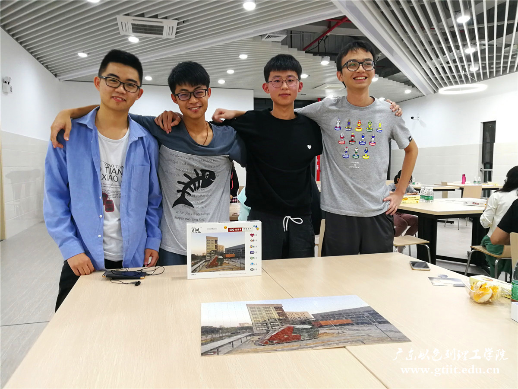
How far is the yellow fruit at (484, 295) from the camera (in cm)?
132.4
